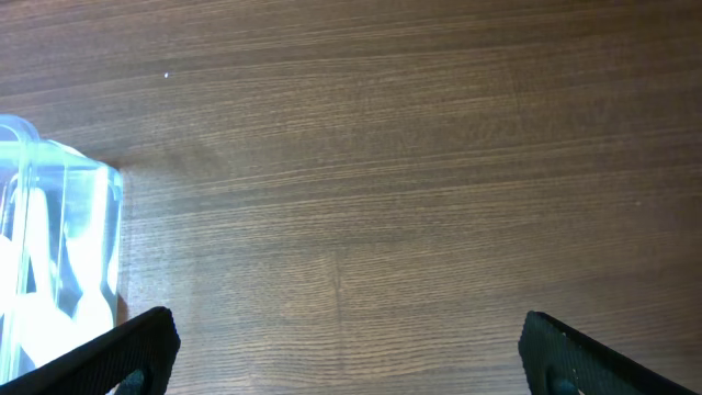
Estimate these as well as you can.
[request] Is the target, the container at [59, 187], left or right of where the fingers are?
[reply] My answer: left.
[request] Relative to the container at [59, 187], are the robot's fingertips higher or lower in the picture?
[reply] In the picture, the robot's fingertips appear lower than the container at [59, 187].
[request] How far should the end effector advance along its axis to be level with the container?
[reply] About 21.0 cm, forward only.
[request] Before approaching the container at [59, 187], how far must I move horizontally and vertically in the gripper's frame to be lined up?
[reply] Move 25.4 cm left and 5.0 cm down.
